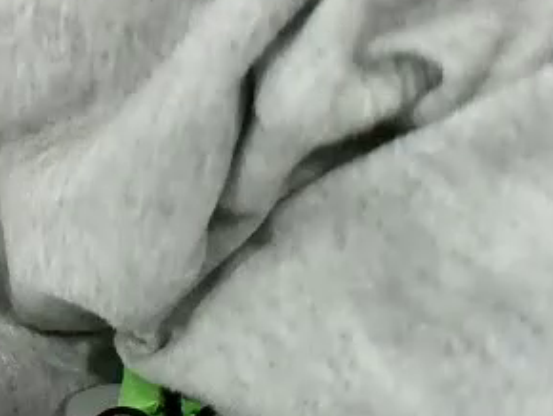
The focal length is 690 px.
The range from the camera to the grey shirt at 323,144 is 8.7 cm.
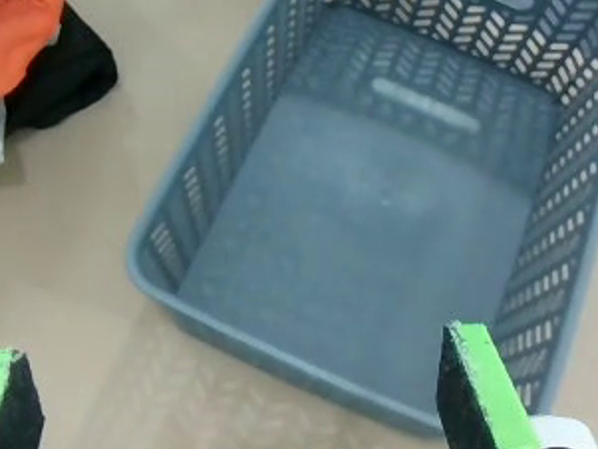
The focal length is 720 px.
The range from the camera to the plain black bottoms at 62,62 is 47.0 cm.
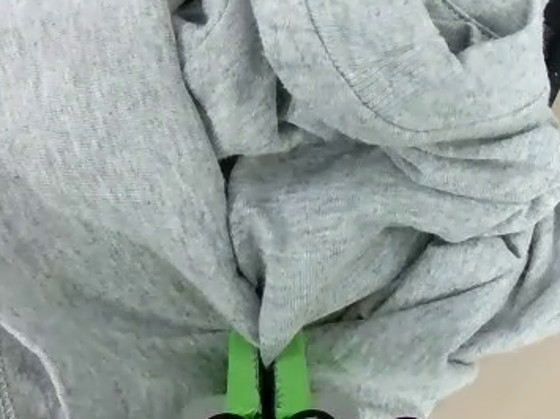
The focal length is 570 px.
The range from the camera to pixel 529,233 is 13.1 cm.
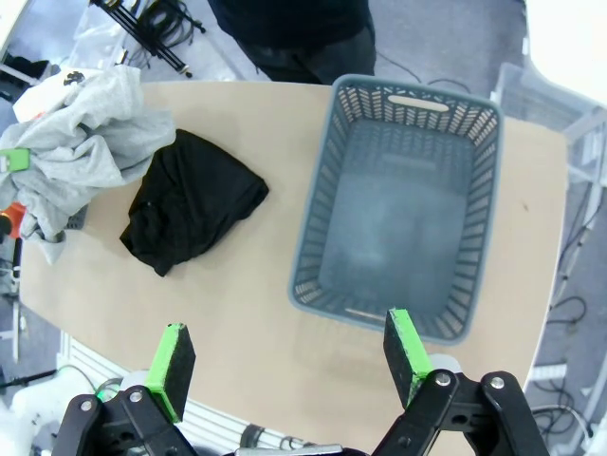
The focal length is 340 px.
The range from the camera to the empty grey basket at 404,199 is 50.2 cm.
